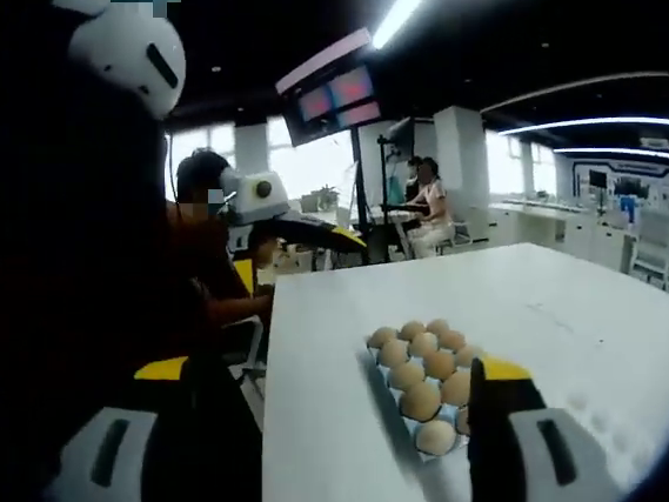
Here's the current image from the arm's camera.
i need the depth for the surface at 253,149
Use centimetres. 409.9 centimetres.
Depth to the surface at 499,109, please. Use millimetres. 3400 millimetres.
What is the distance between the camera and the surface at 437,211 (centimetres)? 224.6 centimetres.
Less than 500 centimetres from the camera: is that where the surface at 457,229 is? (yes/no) Yes.
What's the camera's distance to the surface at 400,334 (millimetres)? 368 millimetres.
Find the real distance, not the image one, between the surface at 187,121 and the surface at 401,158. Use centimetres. 395.2 centimetres.
